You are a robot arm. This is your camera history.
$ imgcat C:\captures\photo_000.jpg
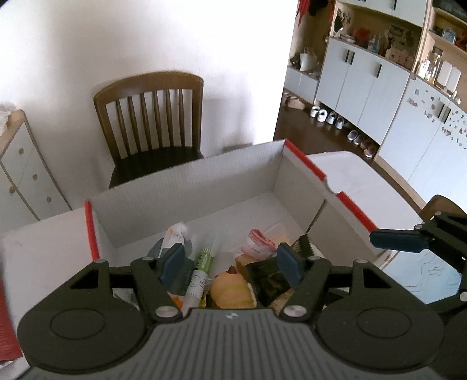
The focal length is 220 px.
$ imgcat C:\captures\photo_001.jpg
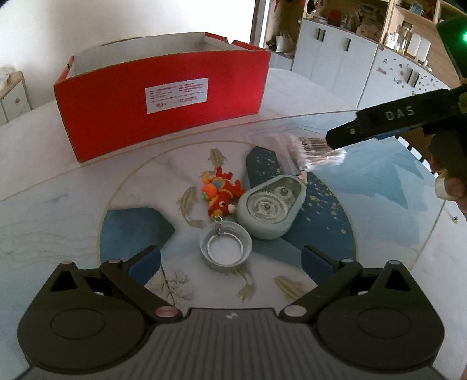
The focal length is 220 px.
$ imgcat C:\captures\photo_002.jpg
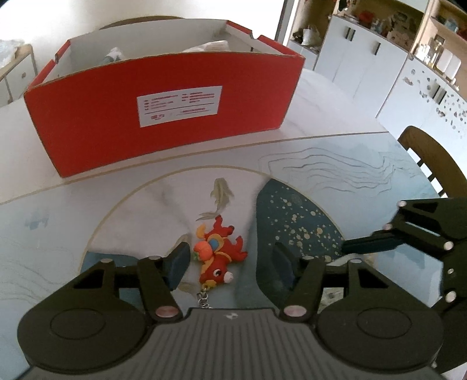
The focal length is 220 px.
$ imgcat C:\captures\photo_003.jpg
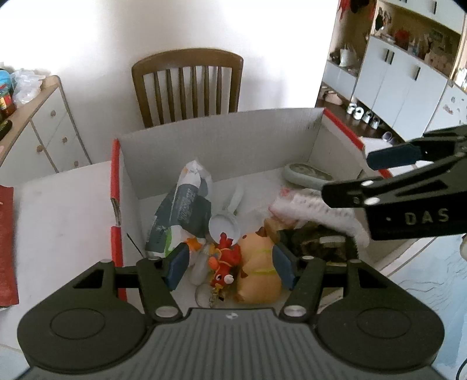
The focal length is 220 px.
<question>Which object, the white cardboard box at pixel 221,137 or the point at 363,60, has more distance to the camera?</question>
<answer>The point at 363,60</answer>
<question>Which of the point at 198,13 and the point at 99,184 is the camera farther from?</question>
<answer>The point at 198,13</answer>
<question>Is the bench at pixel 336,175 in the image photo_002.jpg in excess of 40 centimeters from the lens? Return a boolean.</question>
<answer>False</answer>
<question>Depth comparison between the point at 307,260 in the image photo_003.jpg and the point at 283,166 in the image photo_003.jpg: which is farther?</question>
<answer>The point at 283,166 in the image photo_003.jpg</answer>
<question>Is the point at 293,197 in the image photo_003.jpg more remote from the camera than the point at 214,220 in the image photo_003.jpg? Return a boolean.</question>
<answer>False</answer>
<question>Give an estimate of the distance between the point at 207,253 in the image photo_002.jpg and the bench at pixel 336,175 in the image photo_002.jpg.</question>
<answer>18.7 centimeters</answer>
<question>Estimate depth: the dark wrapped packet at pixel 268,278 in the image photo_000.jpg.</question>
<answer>22.0 centimeters</answer>
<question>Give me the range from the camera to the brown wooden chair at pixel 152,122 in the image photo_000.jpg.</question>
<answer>90.5 centimeters</answer>
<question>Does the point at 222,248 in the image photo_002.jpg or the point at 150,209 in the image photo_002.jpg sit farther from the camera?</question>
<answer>The point at 150,209 in the image photo_002.jpg</answer>
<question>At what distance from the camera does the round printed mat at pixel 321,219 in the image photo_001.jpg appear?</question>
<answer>20.6 centimeters</answer>
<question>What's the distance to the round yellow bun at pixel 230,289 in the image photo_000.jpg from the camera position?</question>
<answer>21.5 centimeters</answer>
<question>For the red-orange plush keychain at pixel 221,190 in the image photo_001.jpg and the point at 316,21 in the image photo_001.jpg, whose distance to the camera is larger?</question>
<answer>The point at 316,21 in the image photo_001.jpg</answer>
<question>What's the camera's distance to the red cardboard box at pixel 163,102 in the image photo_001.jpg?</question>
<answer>23.8 centimeters</answer>
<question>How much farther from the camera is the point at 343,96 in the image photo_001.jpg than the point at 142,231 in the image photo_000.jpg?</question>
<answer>156.7 centimeters</answer>
